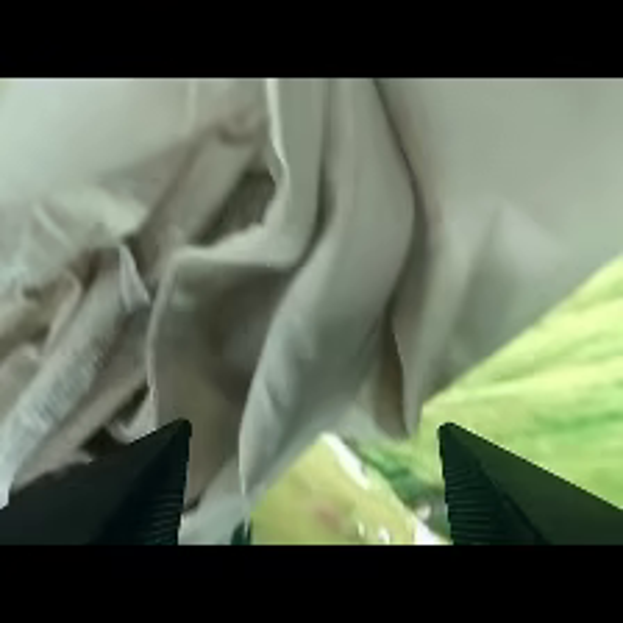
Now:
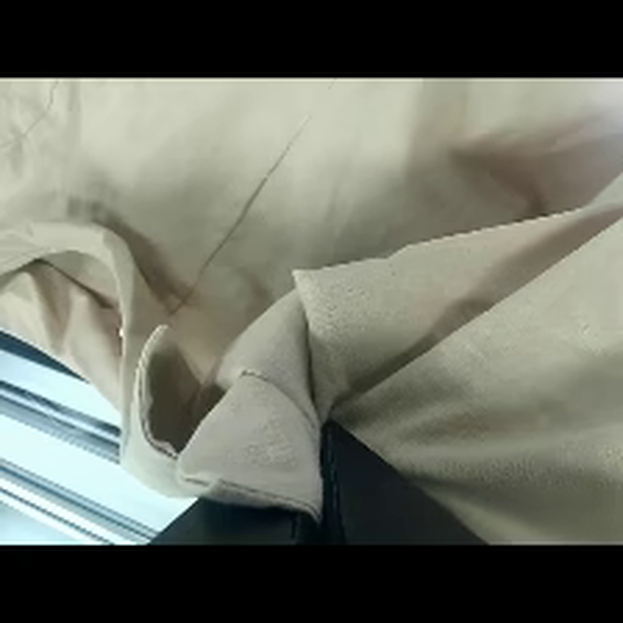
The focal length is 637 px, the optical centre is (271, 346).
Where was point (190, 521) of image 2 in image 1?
on the gripper
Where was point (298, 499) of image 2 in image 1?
moved
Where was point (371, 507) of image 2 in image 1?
on the gripper
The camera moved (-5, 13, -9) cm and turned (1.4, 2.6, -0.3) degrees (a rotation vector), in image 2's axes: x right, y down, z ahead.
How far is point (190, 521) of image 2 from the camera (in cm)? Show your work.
Same point in image 1: it moves with the camera, so can't triangulate
Depth by eye ≈ 10.6 cm
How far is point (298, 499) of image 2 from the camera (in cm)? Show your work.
Same point in image 1: it moved, so can't triangulate
Depth by eye ≈ 11.2 cm
